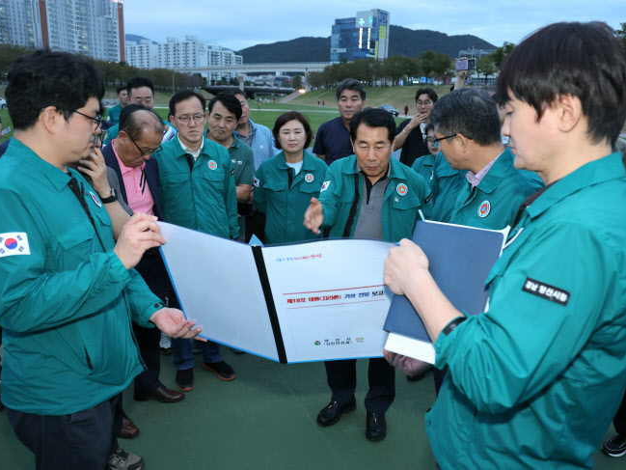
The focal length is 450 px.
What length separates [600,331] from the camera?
2.89 feet

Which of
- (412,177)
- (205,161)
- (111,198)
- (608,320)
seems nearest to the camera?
(608,320)

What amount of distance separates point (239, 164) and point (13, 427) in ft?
9.57

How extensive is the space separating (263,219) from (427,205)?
1.90 metres

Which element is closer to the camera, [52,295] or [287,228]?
[52,295]

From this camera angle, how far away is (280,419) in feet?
9.40

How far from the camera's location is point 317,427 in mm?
2814

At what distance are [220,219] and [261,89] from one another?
73.8 meters

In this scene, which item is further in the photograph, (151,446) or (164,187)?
(164,187)

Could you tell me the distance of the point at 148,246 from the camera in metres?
1.47

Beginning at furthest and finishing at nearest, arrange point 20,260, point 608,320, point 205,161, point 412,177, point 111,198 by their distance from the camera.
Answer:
point 205,161 → point 412,177 → point 111,198 → point 20,260 → point 608,320

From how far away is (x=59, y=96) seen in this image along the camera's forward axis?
1.42 m

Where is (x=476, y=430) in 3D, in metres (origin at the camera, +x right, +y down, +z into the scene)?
(0.41, 0.49, 1.12)

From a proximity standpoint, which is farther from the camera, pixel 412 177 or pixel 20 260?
pixel 412 177

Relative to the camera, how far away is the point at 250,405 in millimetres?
3000

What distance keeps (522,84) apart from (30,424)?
6.07ft

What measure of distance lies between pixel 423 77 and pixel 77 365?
246 ft

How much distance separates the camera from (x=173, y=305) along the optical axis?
399cm

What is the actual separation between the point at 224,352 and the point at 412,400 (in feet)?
5.21

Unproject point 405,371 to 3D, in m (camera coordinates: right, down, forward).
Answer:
(0.34, 0.49, 1.62)

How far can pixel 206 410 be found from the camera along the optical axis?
2980 millimetres

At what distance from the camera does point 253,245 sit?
1718 mm

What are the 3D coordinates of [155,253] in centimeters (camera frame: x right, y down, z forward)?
(-107, 12, 303)
